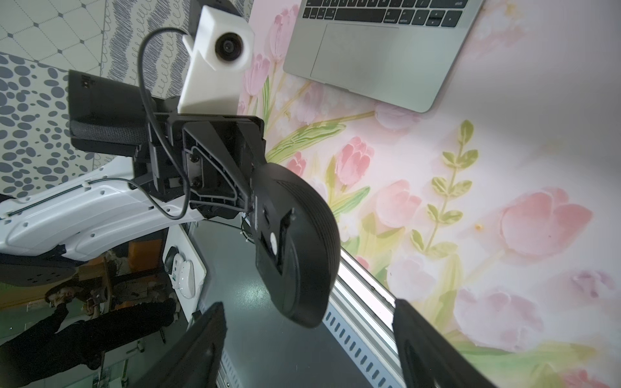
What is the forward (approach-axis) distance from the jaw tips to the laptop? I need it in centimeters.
30.6 cm ahead.
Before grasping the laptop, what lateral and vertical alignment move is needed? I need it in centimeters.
Adjust 10.3 cm to the right and 11.7 cm up.
